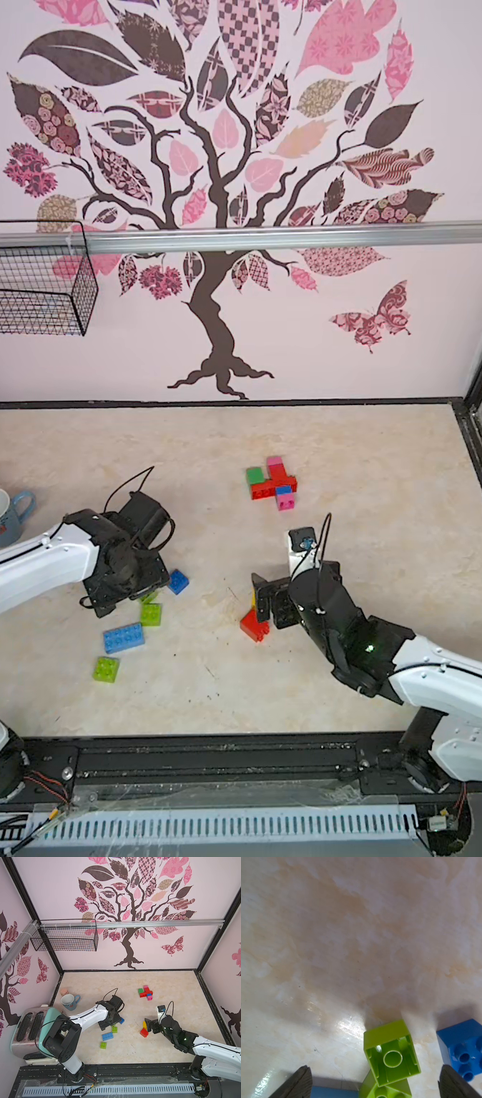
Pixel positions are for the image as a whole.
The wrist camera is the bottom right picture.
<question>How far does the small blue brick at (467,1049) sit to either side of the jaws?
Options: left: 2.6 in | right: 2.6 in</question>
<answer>right: 2.6 in</answer>
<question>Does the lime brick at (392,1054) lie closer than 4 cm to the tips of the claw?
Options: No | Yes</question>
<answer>Yes</answer>
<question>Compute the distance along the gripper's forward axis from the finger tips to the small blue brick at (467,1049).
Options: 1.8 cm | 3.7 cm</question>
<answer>1.8 cm</answer>
